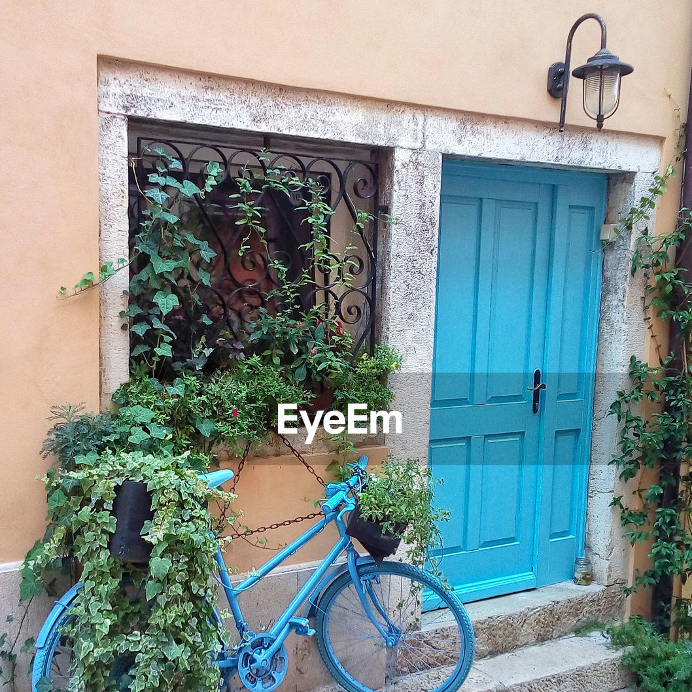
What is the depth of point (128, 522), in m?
2.961
